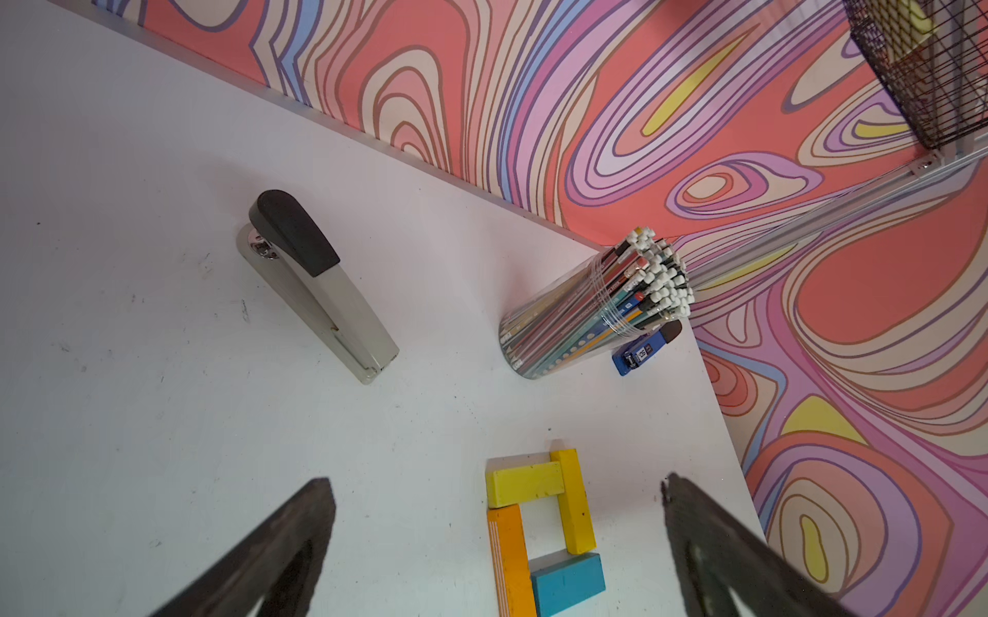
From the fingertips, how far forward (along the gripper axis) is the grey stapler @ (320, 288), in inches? 6.5 in
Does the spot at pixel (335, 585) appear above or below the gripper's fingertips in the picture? below
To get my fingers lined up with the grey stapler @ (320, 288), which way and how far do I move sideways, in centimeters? left: 12.7 cm
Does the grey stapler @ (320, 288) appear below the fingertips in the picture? no
